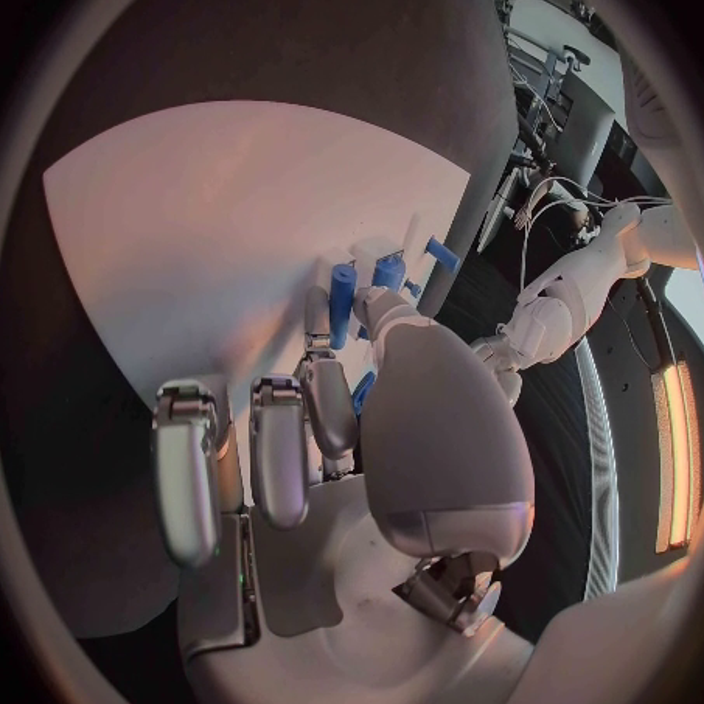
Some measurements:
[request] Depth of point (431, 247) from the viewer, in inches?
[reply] 9.1 inches
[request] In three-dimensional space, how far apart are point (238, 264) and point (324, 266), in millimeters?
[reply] 53 millimeters
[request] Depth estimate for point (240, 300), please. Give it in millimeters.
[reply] 92 millimeters
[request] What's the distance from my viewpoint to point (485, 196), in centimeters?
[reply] 39.8 centimeters
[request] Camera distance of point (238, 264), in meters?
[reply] 0.082 meters
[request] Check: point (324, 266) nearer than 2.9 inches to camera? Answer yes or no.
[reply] No
